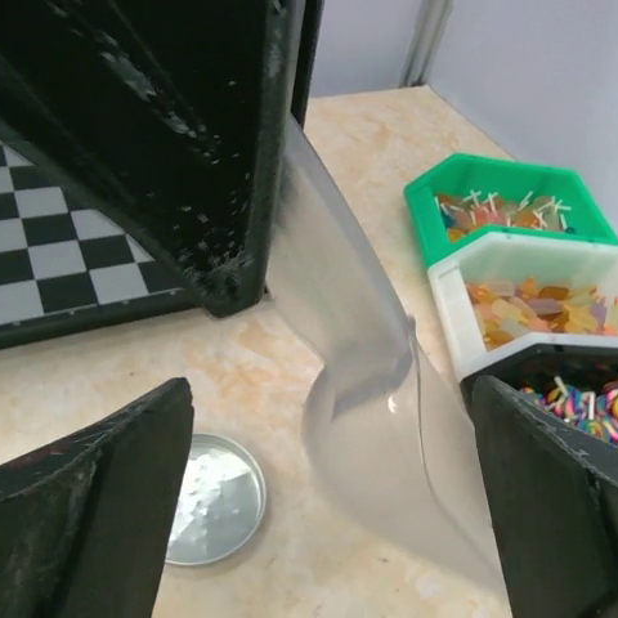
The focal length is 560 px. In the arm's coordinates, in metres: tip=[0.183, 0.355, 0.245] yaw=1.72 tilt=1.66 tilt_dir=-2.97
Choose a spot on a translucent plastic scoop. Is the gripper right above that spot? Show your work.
Translucent plastic scoop: at (386, 428)
Going straight down, the gripper lands at: (333, 389)
Gap right in the picture ≈ 0.010 m
Gap up in the picture ≈ -0.018 m
Picture right, in the arm's axes = (cos(yaw), sin(yaw)) = (cos(1.72), sin(1.72)) = (-0.149, 0.989)
Picture up, in the arm's axes = (-sin(yaw), cos(yaw)) = (-0.989, -0.149)
Move = gap right × picture right + gap up × picture up = 0.010 × (-0.149, 0.989) + (-0.018) × (-0.989, -0.149) = (0.016, 0.013) m
New position = tip + move = (0.183, 0.355) + (0.016, 0.013) = (0.199, 0.368) m
Length of the move = √(0.016² + 0.013²) = 0.021 m
Lined up (within 0.02 m)? 0.021 ≥ 0.02, so no
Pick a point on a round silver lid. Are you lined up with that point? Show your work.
Round silver lid: at (224, 495)
Going straight down, the gripper lands at: (333, 389)
Gap right in the picture ≈ -0.023 m
Gap up in the picture ≈ 0.080 m, ignoring height (the point only appears below the landing spot because of the viewpoint)
Picture right, in the arm's axes = (cos(yaw), sin(yaw)) = (cos(1.72), sin(1.72)) = (-0.149, 0.989)
Picture up, in the arm's axes = (-sin(yaw), cos(yaw)) = (-0.989, -0.149)
Move = gap right × picture right + gap up × picture up = -0.023 × (-0.149, 0.989) + 0.080 × (-0.989, -0.149) = (-0.076, -0.035) m
New position = tip + move = (0.183, 0.355) + (-0.076, -0.035) = (0.107, 0.320) m
Length of the move = √((-0.076)² + (-0.035)²) = 0.084 m
Lined up (within 0.02 m)? 0.084 ≥ 0.02, so no
